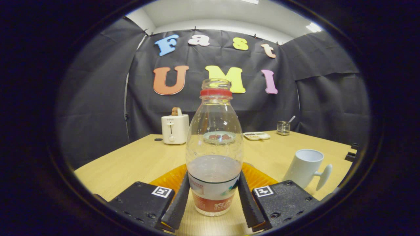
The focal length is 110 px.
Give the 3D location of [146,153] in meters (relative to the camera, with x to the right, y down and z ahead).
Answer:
(-0.270, 0.148, 0.359)

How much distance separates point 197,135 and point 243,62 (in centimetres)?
105.8

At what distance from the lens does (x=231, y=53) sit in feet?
2.72

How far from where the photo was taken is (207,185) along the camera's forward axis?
8.9cm

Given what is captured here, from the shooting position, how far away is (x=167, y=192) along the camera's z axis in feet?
0.21

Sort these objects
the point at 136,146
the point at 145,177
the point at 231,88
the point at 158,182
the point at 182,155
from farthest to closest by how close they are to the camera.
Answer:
1. the point at 231,88
2. the point at 136,146
3. the point at 182,155
4. the point at 145,177
5. the point at 158,182

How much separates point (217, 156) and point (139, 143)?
1.955 ft

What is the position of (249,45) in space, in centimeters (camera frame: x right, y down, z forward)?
(42.1, -99.7, 85.1)

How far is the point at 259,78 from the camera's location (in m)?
0.87

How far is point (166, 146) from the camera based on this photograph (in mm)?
475

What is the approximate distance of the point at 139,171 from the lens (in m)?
0.22

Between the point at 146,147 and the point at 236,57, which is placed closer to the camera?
the point at 146,147

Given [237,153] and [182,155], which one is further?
[182,155]

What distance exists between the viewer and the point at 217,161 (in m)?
0.09

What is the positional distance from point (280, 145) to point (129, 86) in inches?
46.38

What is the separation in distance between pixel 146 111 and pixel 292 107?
1418 mm

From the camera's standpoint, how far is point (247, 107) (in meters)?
0.85
